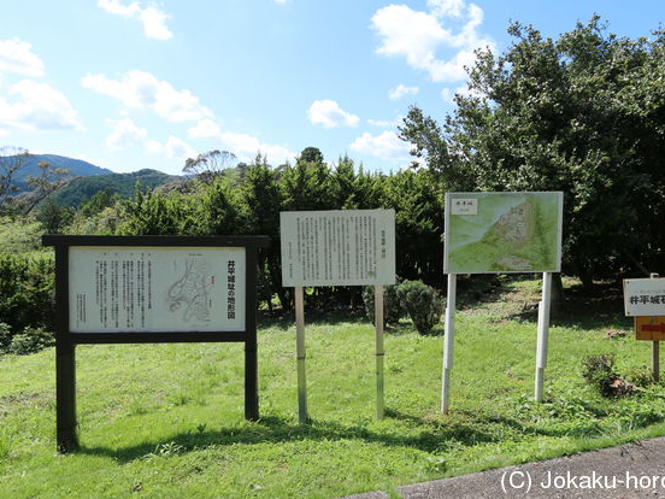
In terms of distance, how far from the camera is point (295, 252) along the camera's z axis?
478 centimetres

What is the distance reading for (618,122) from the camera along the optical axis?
9962 mm

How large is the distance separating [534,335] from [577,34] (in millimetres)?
7504

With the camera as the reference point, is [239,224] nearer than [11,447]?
No

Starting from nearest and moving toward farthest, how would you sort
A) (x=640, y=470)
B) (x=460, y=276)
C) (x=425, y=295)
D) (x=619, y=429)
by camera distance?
(x=640, y=470)
(x=619, y=429)
(x=425, y=295)
(x=460, y=276)

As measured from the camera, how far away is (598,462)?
139 inches

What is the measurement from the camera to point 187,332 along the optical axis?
15.0 ft

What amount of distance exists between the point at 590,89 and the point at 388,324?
260 inches

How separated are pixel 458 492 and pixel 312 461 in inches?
48.3

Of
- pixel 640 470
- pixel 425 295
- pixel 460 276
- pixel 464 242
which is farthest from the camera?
pixel 460 276

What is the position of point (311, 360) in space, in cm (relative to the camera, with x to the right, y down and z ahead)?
(-34, 180, 751)

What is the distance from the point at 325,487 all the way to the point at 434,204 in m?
13.1

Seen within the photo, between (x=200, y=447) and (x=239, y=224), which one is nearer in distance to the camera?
(x=200, y=447)

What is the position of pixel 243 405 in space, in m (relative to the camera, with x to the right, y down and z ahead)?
(-1.02, 1.80, 5.39)

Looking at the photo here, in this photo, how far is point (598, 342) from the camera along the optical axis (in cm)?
742

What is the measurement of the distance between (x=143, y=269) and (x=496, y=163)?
340 inches

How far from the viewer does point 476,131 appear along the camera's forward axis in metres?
12.4

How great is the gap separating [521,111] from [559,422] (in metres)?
7.46

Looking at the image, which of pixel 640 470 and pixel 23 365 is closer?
pixel 640 470

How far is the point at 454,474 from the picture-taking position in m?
3.49

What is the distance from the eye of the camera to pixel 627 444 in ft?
12.5

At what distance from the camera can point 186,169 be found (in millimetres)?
57413

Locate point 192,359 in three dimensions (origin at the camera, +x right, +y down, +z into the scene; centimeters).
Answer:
(-245, 192, 817)
